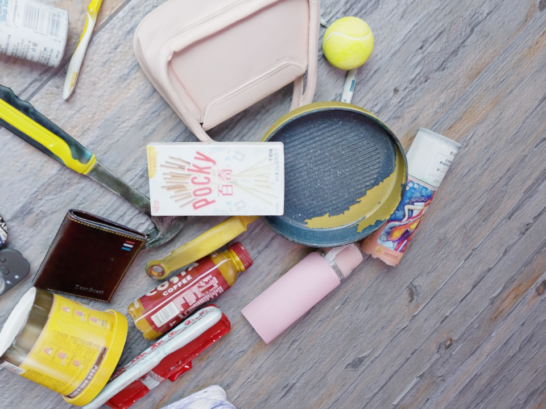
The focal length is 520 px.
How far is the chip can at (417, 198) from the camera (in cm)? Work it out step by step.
Edges: (440, 134), (375, 257)
Physical size parallel to the image plane ~ 22.2 cm
Apparent size = sqrt((440 - 375)**2 + (257 - 134)**2) = 139 px
Depth = focal length * physical size / apparent size = 520 * 22.2 / 139 = 83.1 cm
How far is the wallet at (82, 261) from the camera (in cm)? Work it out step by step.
Edges: (108, 219), (71, 295)
Physical size parallel to the image plane ~ 10.1 cm
Apparent size = sqrt((108 - 71)**2 + (295 - 219)**2) = 85 px
Depth = focal length * physical size / apparent size = 520 * 10.1 / 85 = 61.8 cm
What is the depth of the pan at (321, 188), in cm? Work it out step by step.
Edges: (147, 263), (389, 217)
Physical size parallel to the image plane ~ 31.3 cm
Apparent size = sqrt((389 - 147)**2 + (263 - 217)**2) = 246 px
Depth = focal length * physical size / apparent size = 520 * 31.3 / 246 = 66.2 cm
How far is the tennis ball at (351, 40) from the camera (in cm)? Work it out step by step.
Edges: (348, 16), (348, 70)
Physical size parallel to the image plane ~ 7.0 cm
Apparent size = 70 - 16 = 54 px
Depth = focal length * physical size / apparent size = 520 * 7.0 / 54 = 67.4 cm
